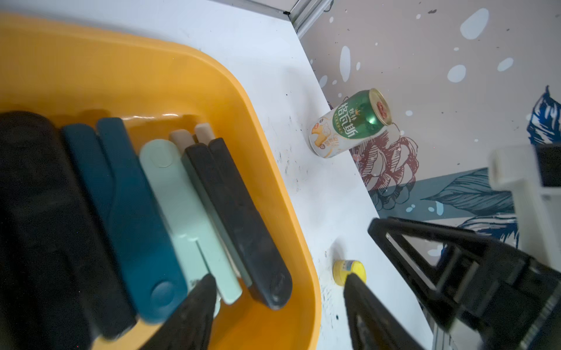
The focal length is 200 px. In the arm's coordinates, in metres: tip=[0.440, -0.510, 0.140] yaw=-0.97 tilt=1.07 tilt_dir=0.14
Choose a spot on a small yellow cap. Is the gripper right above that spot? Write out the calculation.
Small yellow cap: pixel (342, 266)
Where the gripper would land: (211, 277)
Error right in the image ≈ 0.198 m
Error up in the image ≈ 0.009 m
Image right, in the arm's axes = (cos(yaw), sin(yaw)) = (cos(-0.97), sin(-0.97)) = (0.565, -0.825)
Image up, in the arm's axes = (-sin(yaw), cos(yaw)) = (0.825, 0.565)
Move = error right × image right + error up × image up = 0.198 × (0.565, -0.825) + 0.009 × (0.825, 0.565) = (0.119, -0.158) m
New position = tip + move = (0.440, -0.510) + (0.119, -0.158) = (0.559, -0.668) m
Distance to move = √(0.119² + (-0.158)²) = 0.198 m
Lined up (within 0.02 m)? 0.198 ≥ 0.02, so no
